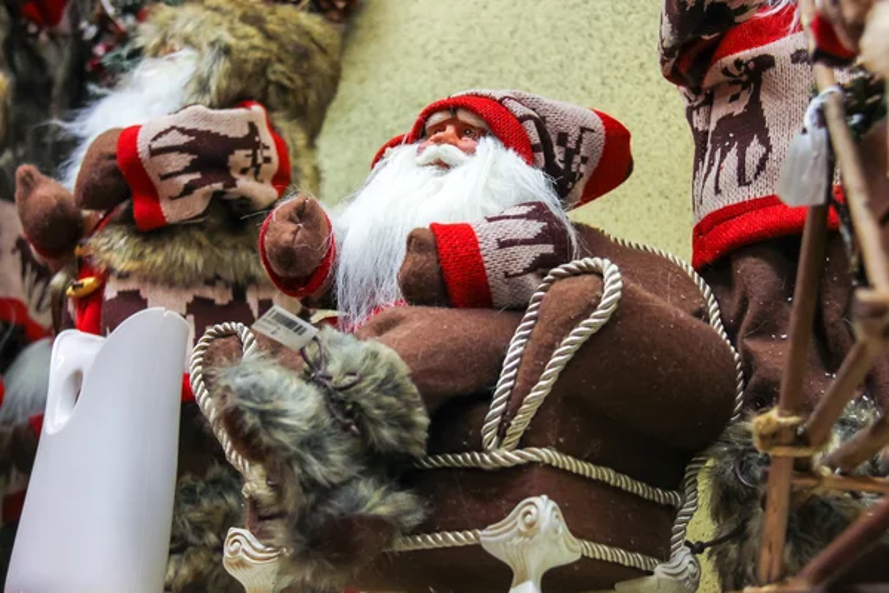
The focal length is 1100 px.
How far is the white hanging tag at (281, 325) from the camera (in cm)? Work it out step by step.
Endpoints: (262, 315), (310, 342)
Real size: about 3.9 cm
Apparent size = sqrt((310 - 262)^2 + (342 - 315)^2) = 55 px
Distance from the camera = focal length * real size / apparent size = 1100 * 3.9 / 55 = 78.0 cm
